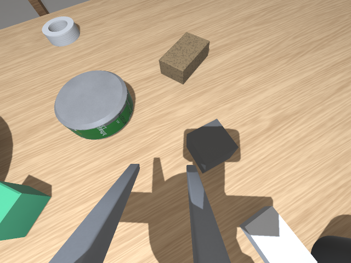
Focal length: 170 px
Q: How far away from the viewer does the can at pixel (94, 105) sit in cm? A rough figure will do. Answer in a sentence.
A: I'd estimate 19 cm.
Q: Along the optical axis, what's the offset from the cube at pixel (210, 145) to the box at pixel (184, 57) in cm? A rough figure will do. Tell me briefly.
A: Close to 7 cm.
Q: How far does the spot at (15, 6) lie from the point of view of this shot in cm? A rough figure will do. Answer in a sentence.
A: I'd estimate 185 cm.
Q: Which object has the greater depth, the spot at (137, 7) or the block at pixel (274, 238)? Answer in a sentence.
A: The spot at (137, 7), it's more distant.
Q: I want to know how far the spot at (321, 88) is from the camera. In cm, please. A rough figure will do. Tell me briefly.
A: About 22 cm.
Q: Between the box at pixel (184, 57) and the can at pixel (94, 105), how far is it in cm? A rough figure will do. Answer in a sentence.
A: I get 13 cm.
Q: Estimate depth: the spot at (231, 240). In cm, please. A rough figure will do. Tell me briefly.
A: Roughly 15 cm.
